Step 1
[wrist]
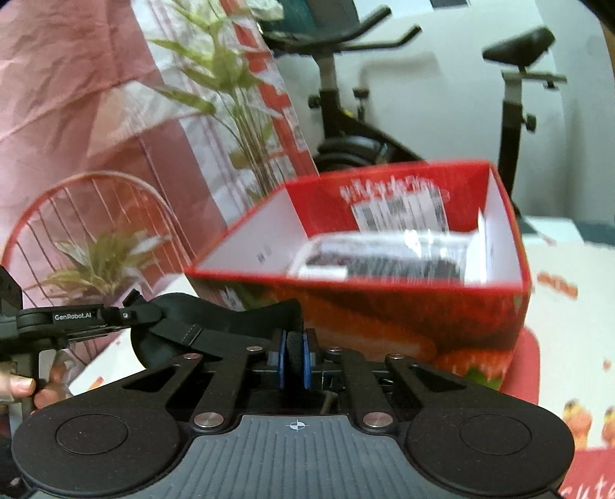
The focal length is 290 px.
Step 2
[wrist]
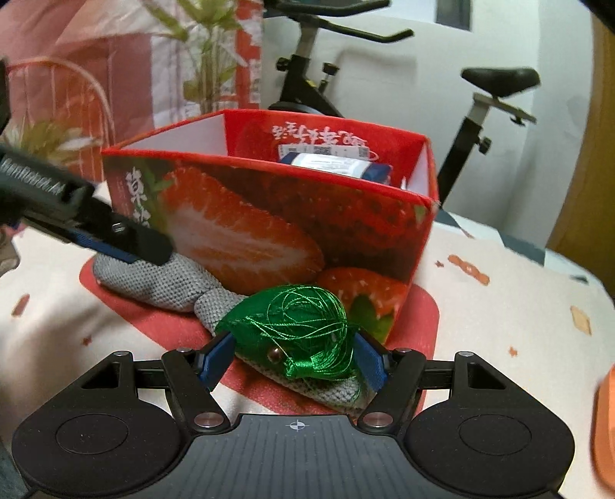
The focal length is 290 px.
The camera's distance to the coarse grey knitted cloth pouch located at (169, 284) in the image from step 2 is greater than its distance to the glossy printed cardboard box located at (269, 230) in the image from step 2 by 3.1 centimeters.
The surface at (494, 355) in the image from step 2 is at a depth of 20.3 centimeters.
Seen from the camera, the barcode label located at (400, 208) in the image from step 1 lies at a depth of 35.6 centimeters.
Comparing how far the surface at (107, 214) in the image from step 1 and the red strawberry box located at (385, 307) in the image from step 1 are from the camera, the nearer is the red strawberry box located at (385, 307) in the image from step 1.
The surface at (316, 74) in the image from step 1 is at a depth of 98.8 centimeters.
